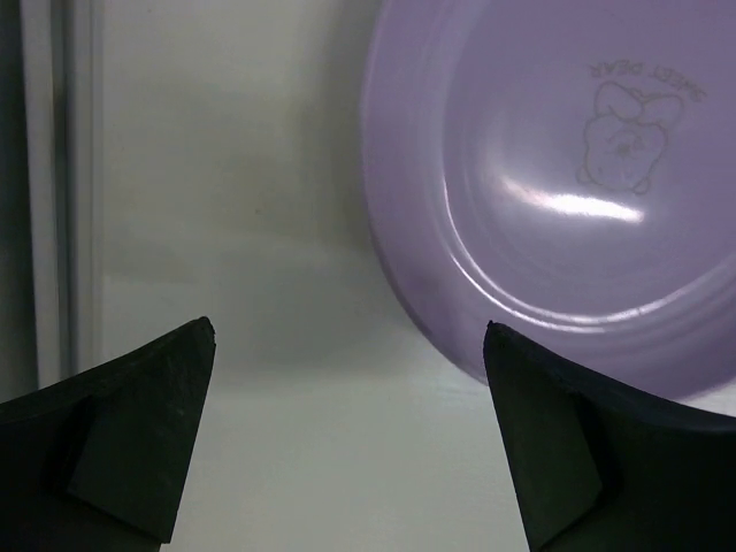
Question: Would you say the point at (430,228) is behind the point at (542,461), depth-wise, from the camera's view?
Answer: yep

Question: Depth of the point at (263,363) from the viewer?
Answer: 177 mm

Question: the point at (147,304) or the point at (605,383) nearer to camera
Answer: the point at (605,383)

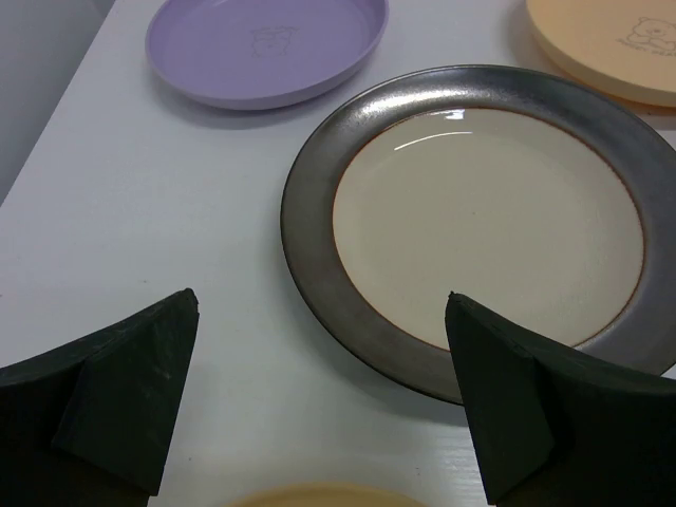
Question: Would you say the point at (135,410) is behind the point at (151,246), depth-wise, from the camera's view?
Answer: nope

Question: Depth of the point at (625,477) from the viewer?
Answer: 63 mm

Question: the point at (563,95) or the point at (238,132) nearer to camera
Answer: the point at (563,95)

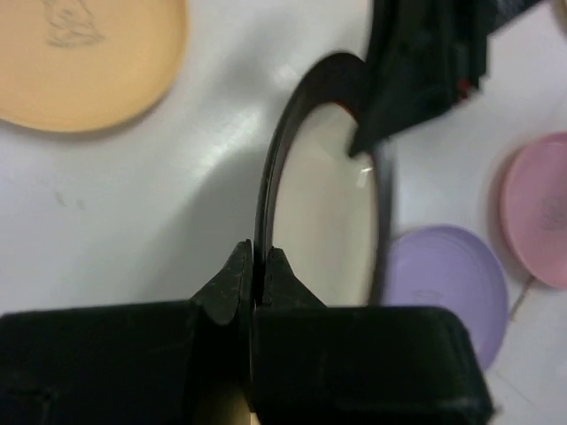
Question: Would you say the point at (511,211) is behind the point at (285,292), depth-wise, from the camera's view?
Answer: yep

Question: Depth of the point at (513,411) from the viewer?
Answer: 437 mm

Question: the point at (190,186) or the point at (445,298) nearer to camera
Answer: the point at (190,186)

